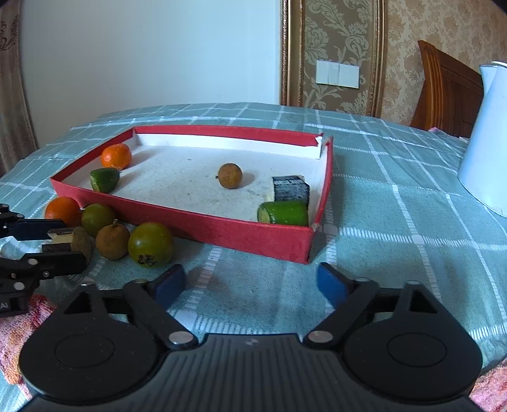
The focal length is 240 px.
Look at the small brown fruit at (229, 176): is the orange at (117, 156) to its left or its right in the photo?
Left
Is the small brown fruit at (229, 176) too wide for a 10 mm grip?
Yes
